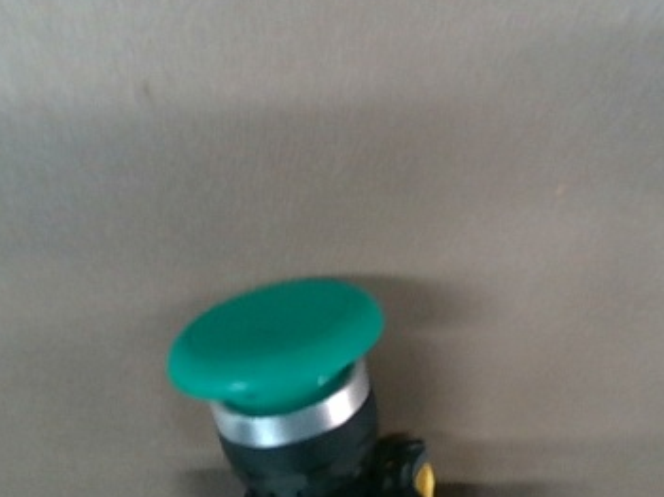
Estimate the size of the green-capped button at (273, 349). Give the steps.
Physical span ≈ 3.8 cm
Opposite edges: (174, 383), (380, 314)
Span in pixels = sqrt((380 - 174)^2 + (383 - 314)^2) = 217 px
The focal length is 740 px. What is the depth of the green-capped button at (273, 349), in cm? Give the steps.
Depth = focal length * physical span / span in pixels = 740 * 3.8 / 217 = 13.0 cm
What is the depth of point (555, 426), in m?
0.149
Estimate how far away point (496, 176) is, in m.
0.136
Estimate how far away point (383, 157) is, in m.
0.137
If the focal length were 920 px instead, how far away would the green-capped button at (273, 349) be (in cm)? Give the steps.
Depth = focal length * physical span / span in pixels = 920 * 3.8 / 217 = 16.1 cm
